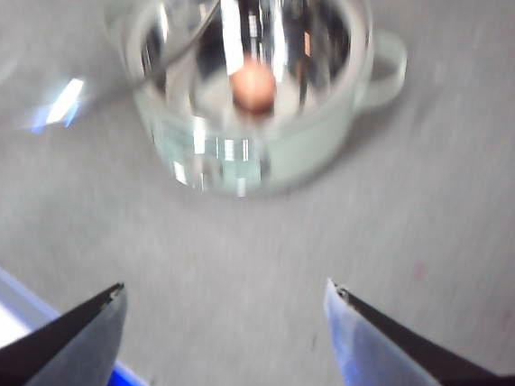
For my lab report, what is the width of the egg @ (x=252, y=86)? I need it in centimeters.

5.2 cm

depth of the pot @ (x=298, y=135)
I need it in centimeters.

35.6 cm

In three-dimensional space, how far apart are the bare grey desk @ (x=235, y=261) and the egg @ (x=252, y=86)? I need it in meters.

0.202 m

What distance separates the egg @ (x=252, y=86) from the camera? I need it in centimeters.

46.7 cm

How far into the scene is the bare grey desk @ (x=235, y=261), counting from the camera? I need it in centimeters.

43.7 cm

